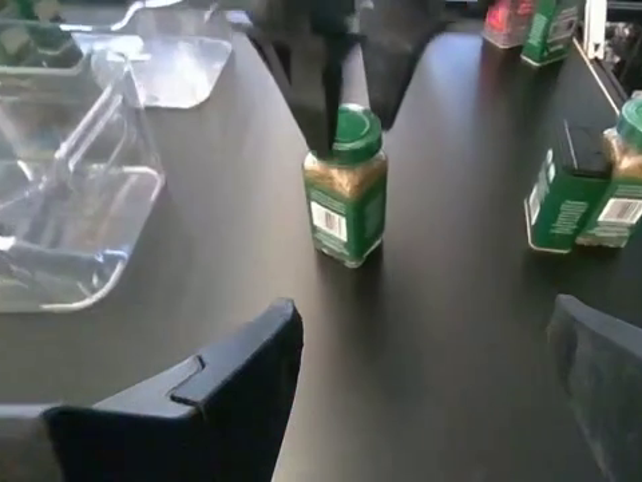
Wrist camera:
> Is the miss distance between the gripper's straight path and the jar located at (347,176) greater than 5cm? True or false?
false
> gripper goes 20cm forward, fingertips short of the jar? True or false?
false
